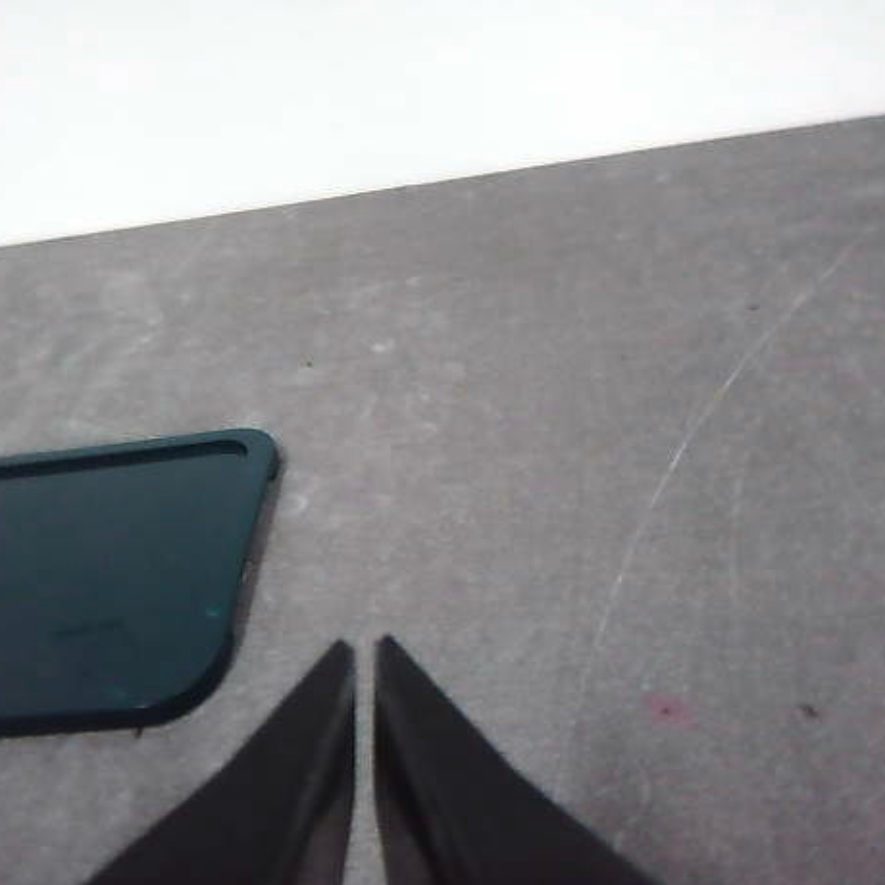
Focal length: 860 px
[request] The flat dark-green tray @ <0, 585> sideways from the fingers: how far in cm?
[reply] Left 14.2 cm.
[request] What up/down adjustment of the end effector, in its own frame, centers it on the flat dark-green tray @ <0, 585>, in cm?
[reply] Down 9.8 cm.
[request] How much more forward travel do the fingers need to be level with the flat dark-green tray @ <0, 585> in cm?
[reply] 19.7 cm.
